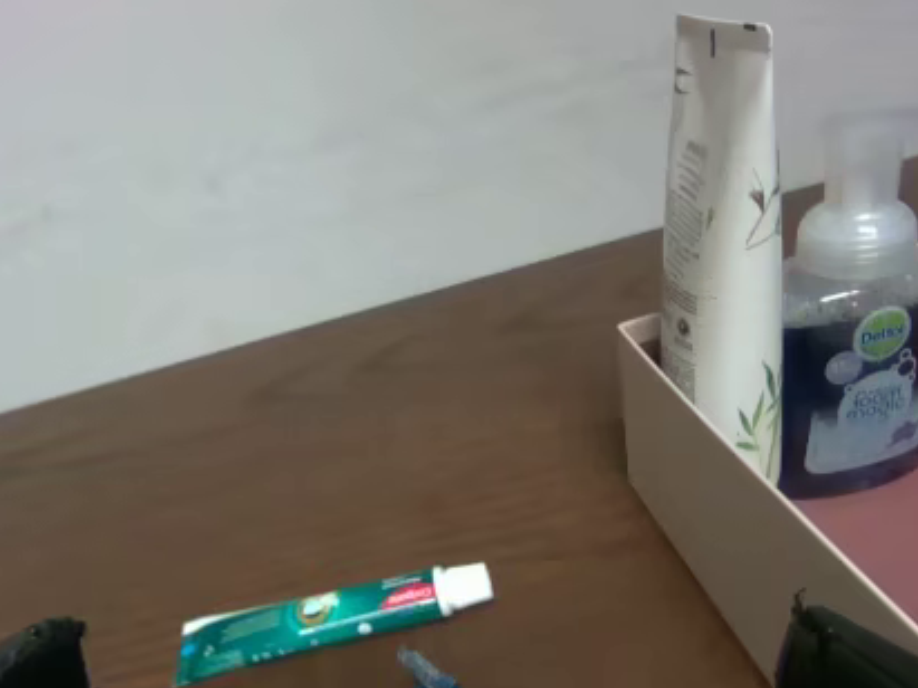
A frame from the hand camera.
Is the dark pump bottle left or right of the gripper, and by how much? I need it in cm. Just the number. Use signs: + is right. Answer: 17.8
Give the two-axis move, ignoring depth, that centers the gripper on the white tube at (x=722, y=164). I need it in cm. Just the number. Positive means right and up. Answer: [9.9, 3.6]
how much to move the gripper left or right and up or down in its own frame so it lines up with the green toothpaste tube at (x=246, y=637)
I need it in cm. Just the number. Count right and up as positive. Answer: [-7.6, -16.7]
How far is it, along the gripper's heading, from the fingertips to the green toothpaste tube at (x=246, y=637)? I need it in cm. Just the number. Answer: 16.9
